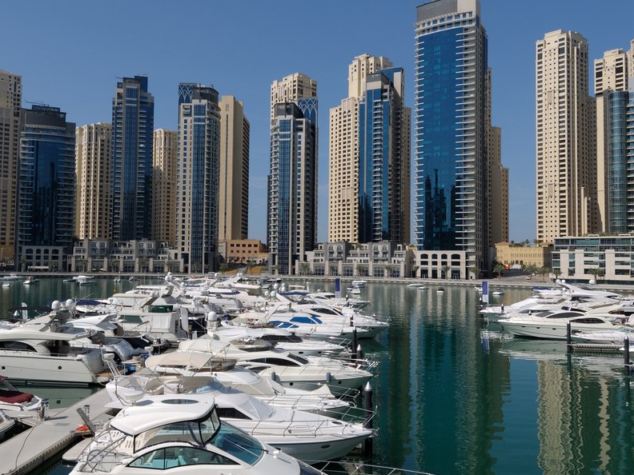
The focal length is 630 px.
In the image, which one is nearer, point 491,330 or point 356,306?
point 491,330

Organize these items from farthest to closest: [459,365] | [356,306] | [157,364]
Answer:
[356,306], [459,365], [157,364]

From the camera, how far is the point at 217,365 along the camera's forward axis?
953 inches

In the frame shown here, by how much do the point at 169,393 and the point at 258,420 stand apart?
296 centimetres

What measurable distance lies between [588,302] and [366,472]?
47725 mm

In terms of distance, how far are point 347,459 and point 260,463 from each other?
883cm

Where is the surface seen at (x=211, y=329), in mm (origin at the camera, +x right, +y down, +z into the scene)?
(-6291, 5467, 37252)

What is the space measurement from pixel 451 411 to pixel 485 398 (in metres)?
3.28

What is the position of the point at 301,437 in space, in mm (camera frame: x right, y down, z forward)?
(-453, 5457, 17295)

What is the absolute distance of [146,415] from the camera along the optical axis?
456 inches

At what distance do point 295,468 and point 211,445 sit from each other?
1.64 meters

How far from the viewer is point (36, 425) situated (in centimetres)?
1939

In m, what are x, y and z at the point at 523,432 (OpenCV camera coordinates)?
(7.33, 6.98, 23.29)

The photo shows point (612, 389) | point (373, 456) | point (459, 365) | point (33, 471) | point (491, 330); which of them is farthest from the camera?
point (491, 330)

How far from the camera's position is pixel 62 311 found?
3622cm

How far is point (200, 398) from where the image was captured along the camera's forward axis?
12937mm

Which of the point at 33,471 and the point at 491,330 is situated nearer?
the point at 33,471

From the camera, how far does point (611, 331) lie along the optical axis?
44.7 m

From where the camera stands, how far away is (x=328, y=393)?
23396 mm

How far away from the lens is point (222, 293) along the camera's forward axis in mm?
67443

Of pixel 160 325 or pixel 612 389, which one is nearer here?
pixel 612 389

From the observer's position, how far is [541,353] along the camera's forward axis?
42.0 m

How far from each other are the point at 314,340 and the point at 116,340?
12.2m
